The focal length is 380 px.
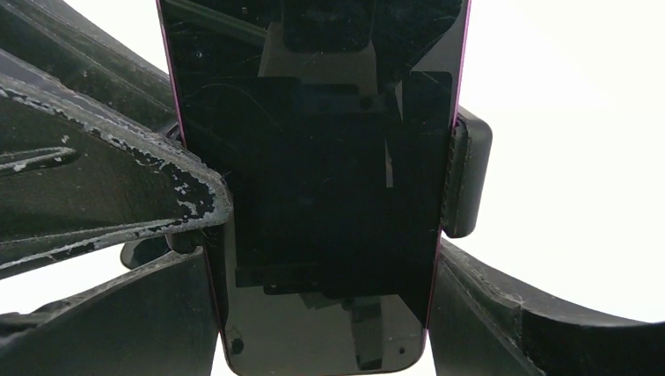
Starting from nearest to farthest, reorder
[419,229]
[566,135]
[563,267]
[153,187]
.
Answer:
[153,187], [419,229], [563,267], [566,135]

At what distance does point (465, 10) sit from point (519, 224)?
0.274 m

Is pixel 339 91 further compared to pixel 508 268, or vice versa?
pixel 508 268

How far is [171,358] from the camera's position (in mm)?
91

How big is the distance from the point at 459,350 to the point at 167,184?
86 mm

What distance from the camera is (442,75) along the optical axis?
0.093 m

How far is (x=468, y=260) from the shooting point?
0.112 m

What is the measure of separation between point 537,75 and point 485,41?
2.22 inches

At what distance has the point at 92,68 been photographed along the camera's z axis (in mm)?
100

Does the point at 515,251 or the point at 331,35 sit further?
the point at 515,251

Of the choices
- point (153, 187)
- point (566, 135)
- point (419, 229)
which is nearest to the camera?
point (153, 187)

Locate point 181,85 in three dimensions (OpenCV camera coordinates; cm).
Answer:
(-3.6, -2.4, 8.9)

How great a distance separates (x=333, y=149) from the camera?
0.099 m

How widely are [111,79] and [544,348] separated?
0.117m

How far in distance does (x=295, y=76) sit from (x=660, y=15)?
439 millimetres

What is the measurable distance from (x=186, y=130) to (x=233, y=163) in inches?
0.54

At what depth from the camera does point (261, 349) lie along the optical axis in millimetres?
123

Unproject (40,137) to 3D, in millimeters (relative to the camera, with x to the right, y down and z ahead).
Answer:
(-60, -10, 77)

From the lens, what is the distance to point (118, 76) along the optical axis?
10.1cm

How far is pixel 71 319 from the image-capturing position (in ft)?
0.210

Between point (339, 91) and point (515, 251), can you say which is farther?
point (515, 251)

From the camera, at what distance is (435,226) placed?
0.109m

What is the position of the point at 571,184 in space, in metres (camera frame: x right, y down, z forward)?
(0.206, -0.003, 0.325)
